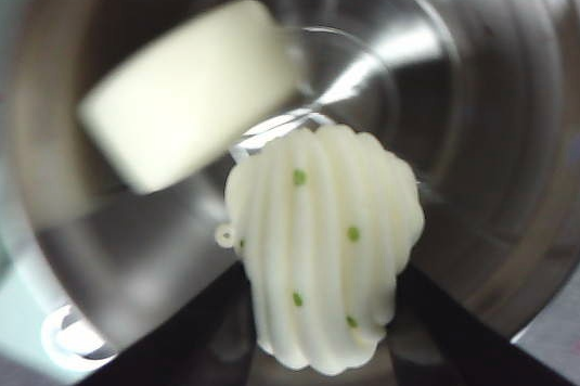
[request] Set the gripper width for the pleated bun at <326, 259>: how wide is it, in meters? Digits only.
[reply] 0.041
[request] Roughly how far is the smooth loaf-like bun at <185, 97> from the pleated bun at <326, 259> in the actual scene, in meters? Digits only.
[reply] 0.065
